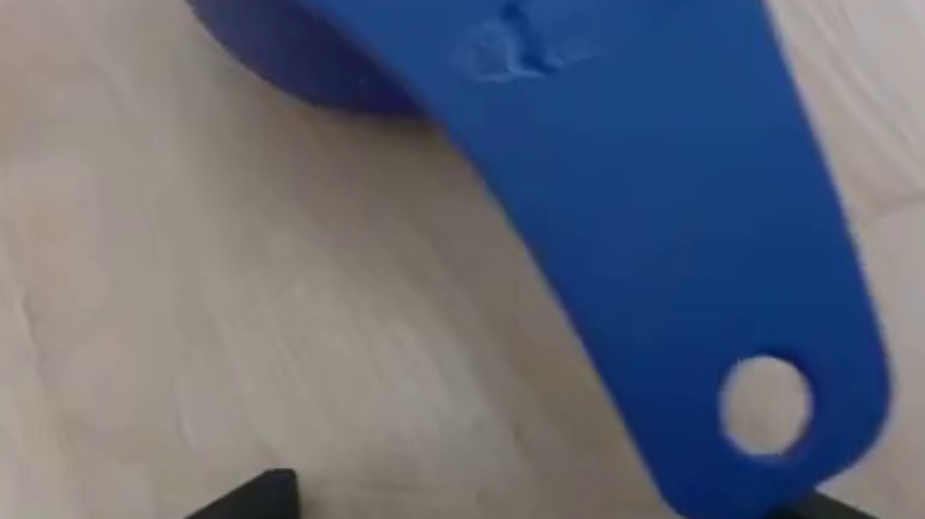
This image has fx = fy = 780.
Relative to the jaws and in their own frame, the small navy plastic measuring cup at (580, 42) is 0.2 centimeters right, 5.8 centimeters up and 2.4 centimeters back.
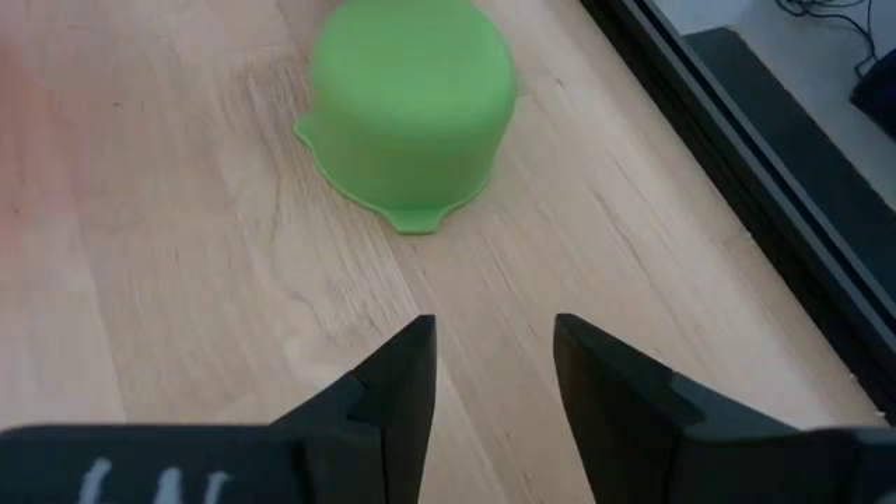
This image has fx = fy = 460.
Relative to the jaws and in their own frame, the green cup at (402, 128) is 2.5 centimeters left, 4.3 centimeters up and 4.8 centimeters forward.
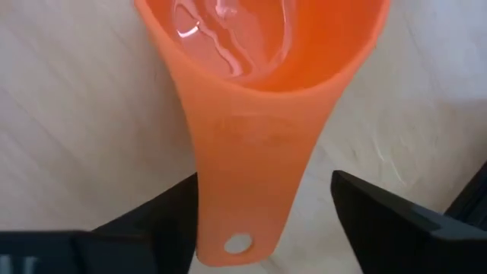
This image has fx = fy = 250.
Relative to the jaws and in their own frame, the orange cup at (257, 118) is 0.6 centimeters left, 3.5 centimeters up and 2.3 centimeters back.
